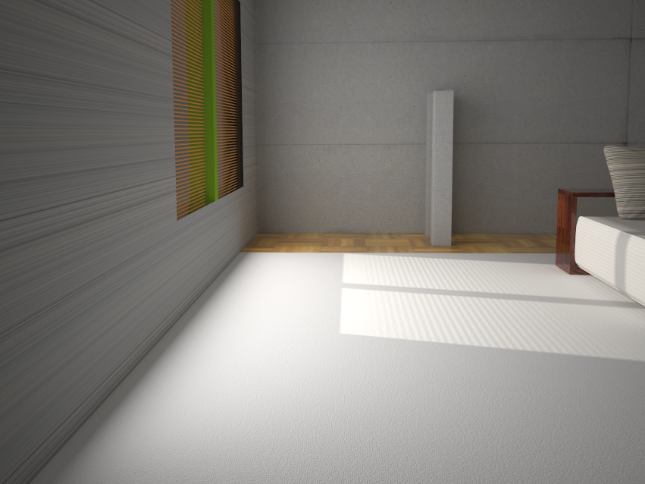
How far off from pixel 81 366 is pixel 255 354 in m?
1.14

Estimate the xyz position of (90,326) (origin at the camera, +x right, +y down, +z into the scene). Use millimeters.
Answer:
(-1028, 373, 2980)

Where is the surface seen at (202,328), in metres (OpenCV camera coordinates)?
(-0.77, 0.55, 4.32)

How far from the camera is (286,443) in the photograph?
9.02ft

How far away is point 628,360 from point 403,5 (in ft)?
17.8

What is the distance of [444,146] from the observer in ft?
23.5

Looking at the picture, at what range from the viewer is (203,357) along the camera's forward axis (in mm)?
3767

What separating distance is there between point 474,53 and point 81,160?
6.11 meters

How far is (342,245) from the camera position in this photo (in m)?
7.40

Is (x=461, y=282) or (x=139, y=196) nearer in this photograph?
(x=139, y=196)

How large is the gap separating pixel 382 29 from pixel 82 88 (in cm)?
567

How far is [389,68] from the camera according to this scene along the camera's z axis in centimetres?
797

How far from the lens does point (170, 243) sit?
14.0 ft

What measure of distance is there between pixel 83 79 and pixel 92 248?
74 centimetres

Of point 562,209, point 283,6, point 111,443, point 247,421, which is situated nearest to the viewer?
point 111,443

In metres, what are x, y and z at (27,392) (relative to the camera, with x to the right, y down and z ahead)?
(-1.05, 0.54, 2.41)

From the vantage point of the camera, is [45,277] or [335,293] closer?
[45,277]

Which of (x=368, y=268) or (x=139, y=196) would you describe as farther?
(x=368, y=268)

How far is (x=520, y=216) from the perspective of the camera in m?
8.20

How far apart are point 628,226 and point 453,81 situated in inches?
136

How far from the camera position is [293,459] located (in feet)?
8.59

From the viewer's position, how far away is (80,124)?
2821mm

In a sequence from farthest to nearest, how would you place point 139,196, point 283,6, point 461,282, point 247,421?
point 283,6, point 461,282, point 139,196, point 247,421
